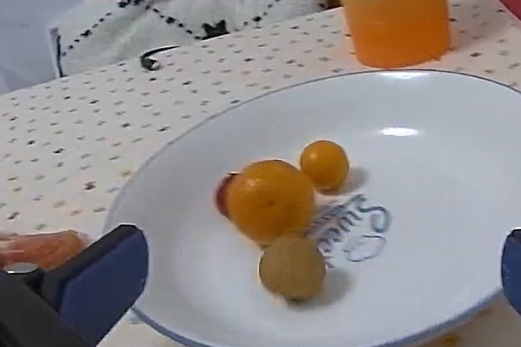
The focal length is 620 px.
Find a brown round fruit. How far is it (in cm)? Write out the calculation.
Position in the image: (292, 269)
Edge pixels: (292, 234), (292, 301)
Span in pixels = 301 − 234 = 67 px
Real span ≈ 2.8 cm
Distance = focal length × real span ÷ span in pixels = 620 × 2.8 ÷ 67 = 25.9 cm
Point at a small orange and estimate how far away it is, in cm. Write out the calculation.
Position in the image: (325, 165)
Edge pixels: (306, 146), (344, 183)
Span in pixels = √((344 − 306)² + (183 − 146)²) = 53 px
Real span ≈ 2.7 cm
Distance = focal length × real span ÷ span in pixels = 620 × 2.7 ÷ 53 = 31.6 cm
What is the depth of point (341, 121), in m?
0.35
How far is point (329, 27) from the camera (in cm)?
56.9
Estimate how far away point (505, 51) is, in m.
0.43
